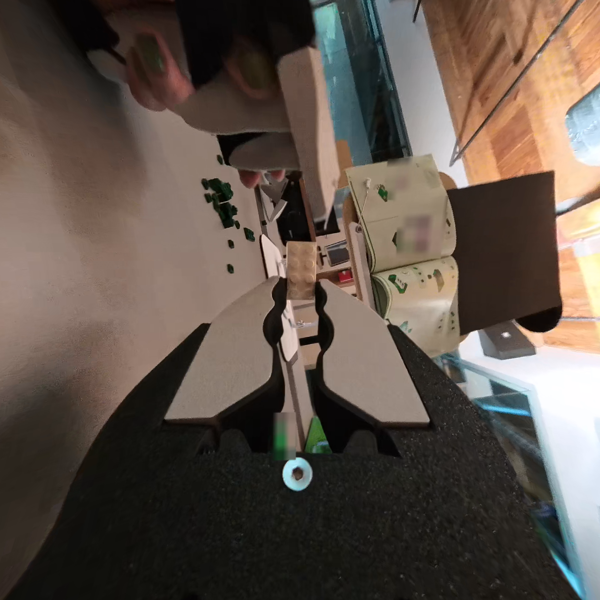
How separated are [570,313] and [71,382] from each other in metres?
4.323

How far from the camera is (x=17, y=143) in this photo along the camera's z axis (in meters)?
0.089

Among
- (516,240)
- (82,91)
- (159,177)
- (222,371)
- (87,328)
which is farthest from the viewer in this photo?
(516,240)

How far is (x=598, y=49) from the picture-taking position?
86.25 inches

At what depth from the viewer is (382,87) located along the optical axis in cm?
406.8

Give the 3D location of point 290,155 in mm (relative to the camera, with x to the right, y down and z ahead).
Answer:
(-6, -84, 147)

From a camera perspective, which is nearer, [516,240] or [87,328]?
[87,328]

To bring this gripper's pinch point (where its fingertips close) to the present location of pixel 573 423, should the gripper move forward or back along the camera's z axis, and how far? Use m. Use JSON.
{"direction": "forward", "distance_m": 2.090}

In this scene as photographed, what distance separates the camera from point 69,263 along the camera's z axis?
9.8cm

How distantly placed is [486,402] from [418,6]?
583.4 cm

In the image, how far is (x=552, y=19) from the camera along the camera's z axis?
242.5 cm

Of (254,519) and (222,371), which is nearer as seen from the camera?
(254,519)

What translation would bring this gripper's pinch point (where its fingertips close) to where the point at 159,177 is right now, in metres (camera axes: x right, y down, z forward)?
(-0.096, -0.075, 0.029)

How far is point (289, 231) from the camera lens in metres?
2.270

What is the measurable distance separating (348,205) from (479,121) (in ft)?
15.474

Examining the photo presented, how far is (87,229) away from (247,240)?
250 millimetres

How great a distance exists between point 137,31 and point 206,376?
152 mm

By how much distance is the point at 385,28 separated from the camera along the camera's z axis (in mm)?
3998

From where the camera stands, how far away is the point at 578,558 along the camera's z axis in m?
2.178

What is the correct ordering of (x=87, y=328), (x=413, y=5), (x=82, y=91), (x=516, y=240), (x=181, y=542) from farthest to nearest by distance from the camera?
(x=413, y=5) → (x=516, y=240) → (x=82, y=91) → (x=87, y=328) → (x=181, y=542)

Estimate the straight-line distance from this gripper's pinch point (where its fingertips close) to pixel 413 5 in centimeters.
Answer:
621.0

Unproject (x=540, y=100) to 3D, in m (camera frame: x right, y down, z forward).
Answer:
(2.304, -1.917, 2.415)

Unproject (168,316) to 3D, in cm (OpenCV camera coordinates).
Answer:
(-7.9, 1.0, 15.1)

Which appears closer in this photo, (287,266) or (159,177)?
(287,266)

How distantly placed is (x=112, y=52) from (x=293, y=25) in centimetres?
9.7

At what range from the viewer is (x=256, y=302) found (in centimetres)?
10.6

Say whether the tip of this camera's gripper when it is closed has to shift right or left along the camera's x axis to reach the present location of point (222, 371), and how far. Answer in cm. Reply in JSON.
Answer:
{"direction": "left", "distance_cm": 2.3}
